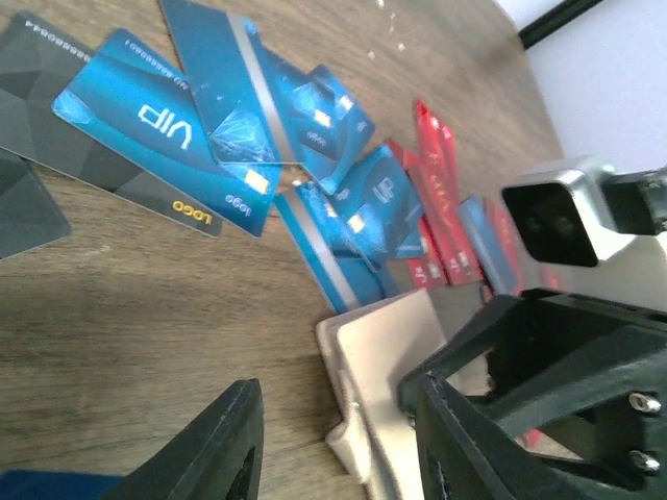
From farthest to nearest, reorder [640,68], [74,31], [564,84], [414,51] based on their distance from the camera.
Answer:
1. [564,84]
2. [640,68]
3. [414,51]
4. [74,31]

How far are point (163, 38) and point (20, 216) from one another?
103 mm

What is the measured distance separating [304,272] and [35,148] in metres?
0.11

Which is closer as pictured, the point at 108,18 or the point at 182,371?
the point at 182,371

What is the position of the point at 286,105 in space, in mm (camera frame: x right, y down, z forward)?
(-27, -78, 216)

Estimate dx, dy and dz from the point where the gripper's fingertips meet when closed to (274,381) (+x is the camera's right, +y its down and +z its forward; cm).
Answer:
(-2.5, 1.5, 6.4)

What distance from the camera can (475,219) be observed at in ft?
1.11

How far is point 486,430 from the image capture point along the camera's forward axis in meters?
0.07

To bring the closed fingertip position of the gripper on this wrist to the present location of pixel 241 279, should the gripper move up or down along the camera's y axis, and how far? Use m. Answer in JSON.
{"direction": "up", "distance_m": 0.024}

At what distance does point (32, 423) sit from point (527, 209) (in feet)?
0.64

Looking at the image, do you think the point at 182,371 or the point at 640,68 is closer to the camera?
the point at 182,371

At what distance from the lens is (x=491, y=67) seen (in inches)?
22.05

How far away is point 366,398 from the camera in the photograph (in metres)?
0.17

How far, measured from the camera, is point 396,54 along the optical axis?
0.35 meters

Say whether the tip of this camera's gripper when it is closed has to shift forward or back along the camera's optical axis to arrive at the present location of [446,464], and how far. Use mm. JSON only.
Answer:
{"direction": "back", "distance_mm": 23}

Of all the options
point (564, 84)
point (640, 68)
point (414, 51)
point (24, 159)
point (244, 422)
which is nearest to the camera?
point (244, 422)

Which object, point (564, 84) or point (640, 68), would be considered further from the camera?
point (564, 84)

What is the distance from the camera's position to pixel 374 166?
25.8 centimetres

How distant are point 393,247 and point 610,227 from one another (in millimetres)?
113

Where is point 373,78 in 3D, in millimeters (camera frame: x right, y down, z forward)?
(27, -130, 302)

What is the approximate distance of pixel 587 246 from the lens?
16.4cm

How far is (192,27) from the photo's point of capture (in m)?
0.19

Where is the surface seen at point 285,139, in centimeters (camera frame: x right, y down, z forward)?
(-2.7, -5.8, 20.6)

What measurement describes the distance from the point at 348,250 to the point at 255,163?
0.212ft

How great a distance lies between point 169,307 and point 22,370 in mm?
44

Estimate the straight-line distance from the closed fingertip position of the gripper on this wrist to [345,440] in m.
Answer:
0.07

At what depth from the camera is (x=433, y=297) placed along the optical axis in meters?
0.26
